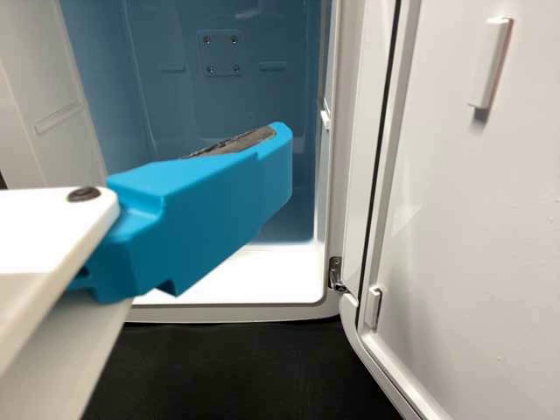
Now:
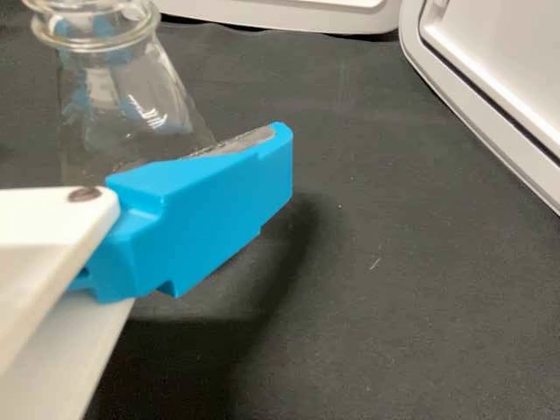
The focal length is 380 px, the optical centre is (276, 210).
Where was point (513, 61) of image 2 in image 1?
[445, 405]
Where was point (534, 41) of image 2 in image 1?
[458, 398]
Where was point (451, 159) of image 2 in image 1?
out of view
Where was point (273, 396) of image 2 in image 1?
out of view
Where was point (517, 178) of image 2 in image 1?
out of view
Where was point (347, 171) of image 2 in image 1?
out of view
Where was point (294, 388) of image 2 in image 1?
out of view
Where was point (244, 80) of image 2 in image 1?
[199, 405]
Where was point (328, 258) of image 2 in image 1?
out of view
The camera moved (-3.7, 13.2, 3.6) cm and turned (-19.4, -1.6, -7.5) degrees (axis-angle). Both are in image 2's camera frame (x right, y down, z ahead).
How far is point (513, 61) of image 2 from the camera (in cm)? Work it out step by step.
Same point in image 1: (445, 405)
Lens distortion: small
Without the rotation = (445, 405) rotated by (19.4, 1.6, 7.5) degrees = (422, 282)
Shift in y = 282 - 61 = 221 px
Pixels from centre = 282 - 210 = 72 px
Depth = (focal length * move down - pixels from centre * move ahead) / shift = (380 * 13.2 - 72 * 3.6) / 221 = (5016 - 259.2) / 221 = 4756.8 / 221 = 21.5 cm
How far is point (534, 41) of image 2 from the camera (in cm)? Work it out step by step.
Same point in image 1: (458, 398)
Lens distortion: small
Without the rotation = (458, 398) rotated by (19.4, 1.6, 7.5) degrees = (435, 278)
Shift in y = 278 - 41 = 237 px
Pixels from centre = 278 - 210 = 68 px
Depth = (focal length * move down - pixels from centre * move ahead) / shift = (380 * 13.2 - 68 * 3.6) / 237 = (5016 - 244.8) / 237 = 4771.2 / 237 = 20.1 cm
